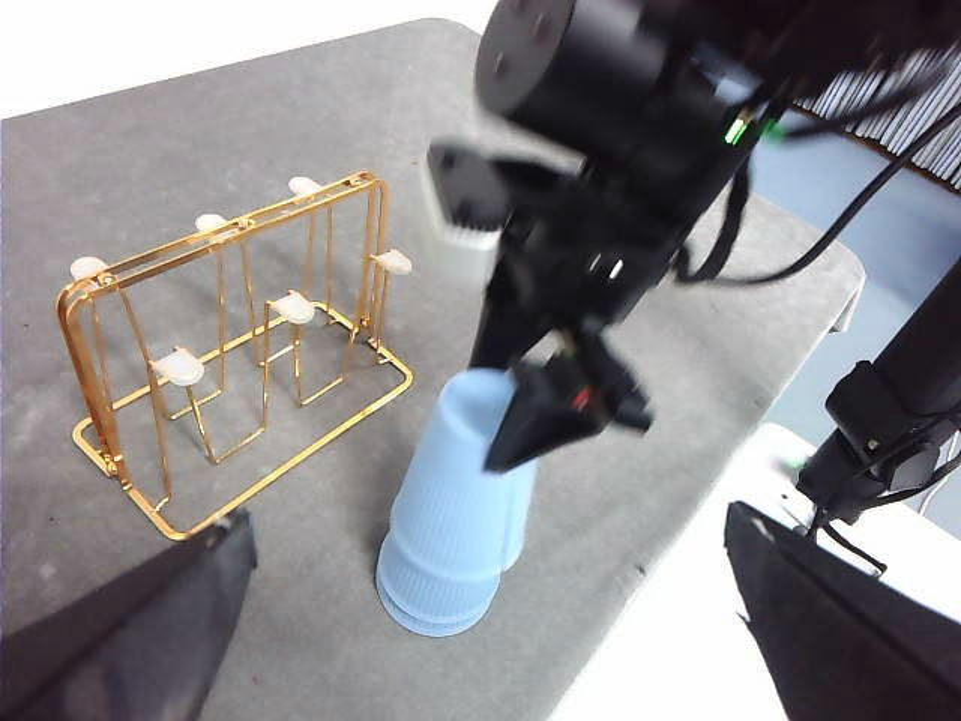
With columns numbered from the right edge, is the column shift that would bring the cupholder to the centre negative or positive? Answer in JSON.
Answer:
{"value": "negative"}
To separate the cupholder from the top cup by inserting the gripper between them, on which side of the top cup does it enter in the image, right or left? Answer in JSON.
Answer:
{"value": "left"}
